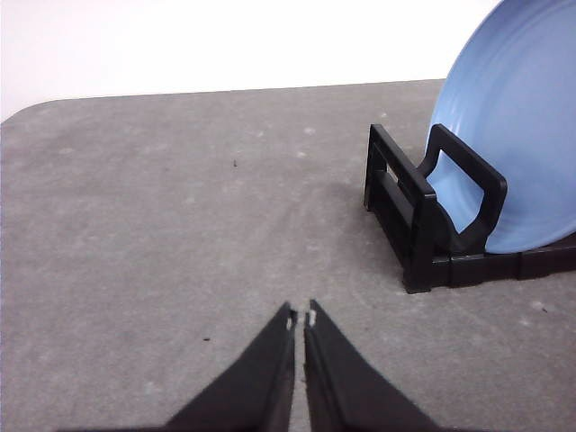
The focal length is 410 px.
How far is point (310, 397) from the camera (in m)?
0.101
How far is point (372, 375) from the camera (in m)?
0.083
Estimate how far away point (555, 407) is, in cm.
21.4
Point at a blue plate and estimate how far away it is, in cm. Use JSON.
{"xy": [507, 99], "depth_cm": 32.8}
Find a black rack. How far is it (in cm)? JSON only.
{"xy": [438, 256], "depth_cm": 28.5}
